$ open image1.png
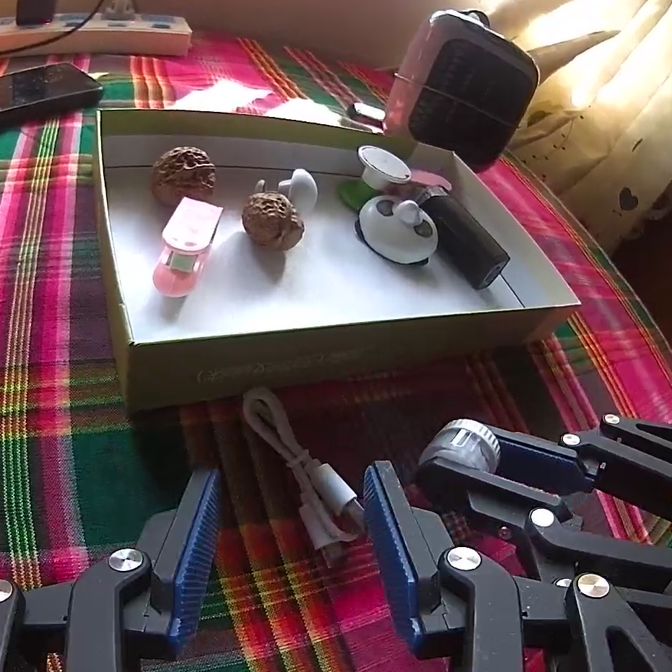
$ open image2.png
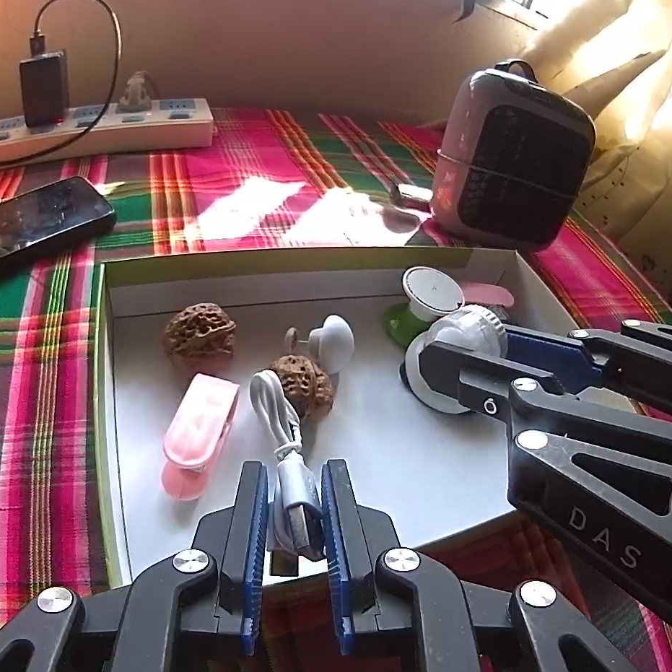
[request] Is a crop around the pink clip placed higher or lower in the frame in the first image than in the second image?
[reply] higher
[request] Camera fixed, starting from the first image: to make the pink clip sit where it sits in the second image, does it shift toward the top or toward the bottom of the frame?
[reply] toward the bottom
